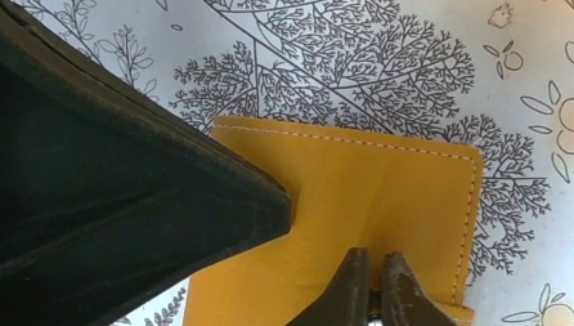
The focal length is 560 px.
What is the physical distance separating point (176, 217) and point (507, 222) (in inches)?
3.62

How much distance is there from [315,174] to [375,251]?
27mm

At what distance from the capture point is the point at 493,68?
15.8 cm

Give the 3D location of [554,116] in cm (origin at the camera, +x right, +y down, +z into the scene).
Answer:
(7.7, -1.4, 15.3)

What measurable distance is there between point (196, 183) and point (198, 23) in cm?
7.3

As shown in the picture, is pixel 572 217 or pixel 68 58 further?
pixel 572 217

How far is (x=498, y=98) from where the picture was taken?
157 mm

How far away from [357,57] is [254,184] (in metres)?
0.057

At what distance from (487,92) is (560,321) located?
2.78 inches

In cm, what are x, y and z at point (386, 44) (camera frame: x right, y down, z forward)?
(3.0, -3.6, 16.8)

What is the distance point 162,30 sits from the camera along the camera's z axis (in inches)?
7.41

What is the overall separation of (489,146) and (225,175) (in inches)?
3.05

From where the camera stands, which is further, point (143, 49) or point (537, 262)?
point (143, 49)

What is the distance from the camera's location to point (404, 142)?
0.151 meters

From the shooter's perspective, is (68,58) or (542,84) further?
(542,84)

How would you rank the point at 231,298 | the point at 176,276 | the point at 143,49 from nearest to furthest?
the point at 176,276 → the point at 231,298 → the point at 143,49

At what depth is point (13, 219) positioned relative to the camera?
11.4 centimetres

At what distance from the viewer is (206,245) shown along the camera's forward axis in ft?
0.461

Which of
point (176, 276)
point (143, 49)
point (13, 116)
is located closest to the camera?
point (13, 116)

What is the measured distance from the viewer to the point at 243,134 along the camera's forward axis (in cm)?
16.4

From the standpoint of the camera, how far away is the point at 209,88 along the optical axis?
0.183 m

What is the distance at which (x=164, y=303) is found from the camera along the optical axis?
0.600 feet

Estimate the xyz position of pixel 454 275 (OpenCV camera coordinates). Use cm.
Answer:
(4.6, 3.1, 14.6)
